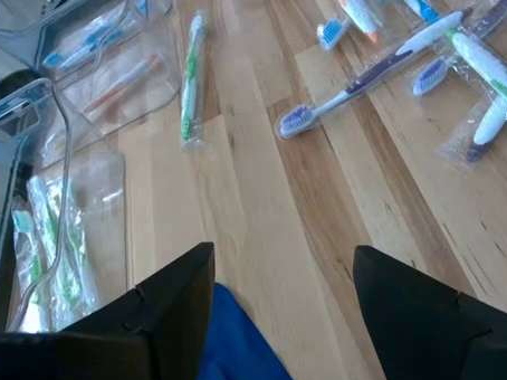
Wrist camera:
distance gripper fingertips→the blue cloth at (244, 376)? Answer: 16.6 cm.
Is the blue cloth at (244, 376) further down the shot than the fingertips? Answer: Yep.
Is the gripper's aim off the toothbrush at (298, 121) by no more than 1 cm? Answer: Nope.
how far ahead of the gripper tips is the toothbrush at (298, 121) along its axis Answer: 22.0 cm.
